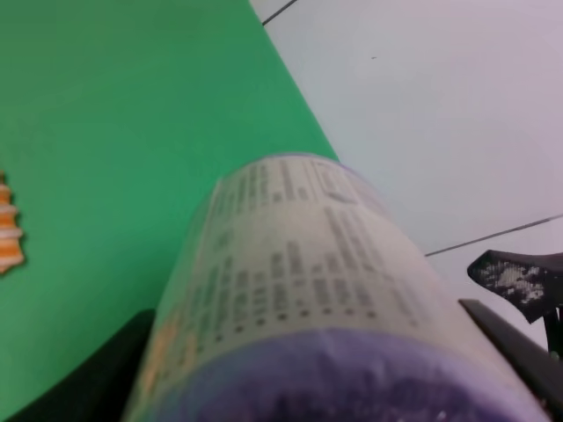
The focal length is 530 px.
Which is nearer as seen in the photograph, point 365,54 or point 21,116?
point 21,116

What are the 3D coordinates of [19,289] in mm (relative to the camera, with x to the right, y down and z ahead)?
(-188, 58, 390)

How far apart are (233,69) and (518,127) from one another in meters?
0.35

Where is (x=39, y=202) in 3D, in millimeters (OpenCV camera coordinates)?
(-187, -5, 417)

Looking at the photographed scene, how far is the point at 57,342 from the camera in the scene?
40.0 cm

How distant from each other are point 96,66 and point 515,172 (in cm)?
51.2

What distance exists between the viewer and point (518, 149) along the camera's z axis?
0.67 m

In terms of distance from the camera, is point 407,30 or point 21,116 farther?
point 407,30

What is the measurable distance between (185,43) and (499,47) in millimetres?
361

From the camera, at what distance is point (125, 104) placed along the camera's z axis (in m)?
0.51

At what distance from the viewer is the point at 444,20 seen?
644 mm

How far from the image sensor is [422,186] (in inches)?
29.42

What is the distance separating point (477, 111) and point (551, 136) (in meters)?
0.09

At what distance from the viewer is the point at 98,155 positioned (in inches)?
18.45

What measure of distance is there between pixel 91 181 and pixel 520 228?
21.72 inches

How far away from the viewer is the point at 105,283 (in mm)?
444

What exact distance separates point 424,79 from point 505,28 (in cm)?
10.7

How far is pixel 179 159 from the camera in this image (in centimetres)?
53.4

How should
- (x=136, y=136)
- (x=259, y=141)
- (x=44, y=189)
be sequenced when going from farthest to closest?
(x=259, y=141), (x=136, y=136), (x=44, y=189)

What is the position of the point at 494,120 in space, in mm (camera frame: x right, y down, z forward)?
(263, -109, 665)

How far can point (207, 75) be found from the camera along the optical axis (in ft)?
2.02

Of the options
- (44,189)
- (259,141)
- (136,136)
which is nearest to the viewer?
(44,189)

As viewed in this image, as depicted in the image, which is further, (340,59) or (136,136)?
(340,59)
